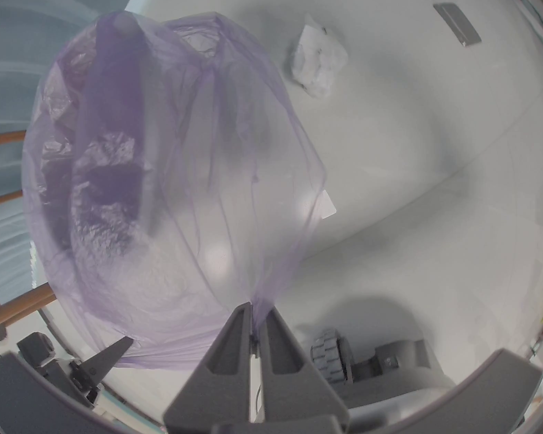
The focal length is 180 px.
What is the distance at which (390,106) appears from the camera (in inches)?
9.46

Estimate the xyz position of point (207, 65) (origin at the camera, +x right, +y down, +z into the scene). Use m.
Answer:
(-0.095, -0.234, 0.212)

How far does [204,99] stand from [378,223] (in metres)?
0.354

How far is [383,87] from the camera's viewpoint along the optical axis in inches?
9.15

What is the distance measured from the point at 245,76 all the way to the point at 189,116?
0.104 m

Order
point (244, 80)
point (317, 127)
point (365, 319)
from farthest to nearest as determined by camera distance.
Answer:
point (365, 319), point (317, 127), point (244, 80)

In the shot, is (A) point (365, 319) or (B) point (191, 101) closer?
(B) point (191, 101)

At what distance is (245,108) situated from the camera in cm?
23.2

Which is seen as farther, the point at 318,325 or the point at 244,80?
the point at 318,325

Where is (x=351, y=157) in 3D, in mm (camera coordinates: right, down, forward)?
(133, -97, 273)

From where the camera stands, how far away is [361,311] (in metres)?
0.345

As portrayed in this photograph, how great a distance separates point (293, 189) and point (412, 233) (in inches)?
9.19

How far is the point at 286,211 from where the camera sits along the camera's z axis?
0.283m

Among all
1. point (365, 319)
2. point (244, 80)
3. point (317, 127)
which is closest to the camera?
point (244, 80)

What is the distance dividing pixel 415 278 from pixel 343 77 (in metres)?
0.407

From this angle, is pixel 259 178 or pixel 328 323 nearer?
pixel 259 178

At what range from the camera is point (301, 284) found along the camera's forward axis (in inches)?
13.56

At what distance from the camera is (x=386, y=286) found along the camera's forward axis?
1.059ft

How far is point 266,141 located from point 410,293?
420 mm

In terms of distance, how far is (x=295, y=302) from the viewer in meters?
0.358

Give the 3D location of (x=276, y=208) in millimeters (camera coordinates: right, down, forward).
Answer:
(8, -13, 278)

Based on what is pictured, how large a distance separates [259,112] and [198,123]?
0.091m

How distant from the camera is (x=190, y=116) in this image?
0.743 ft
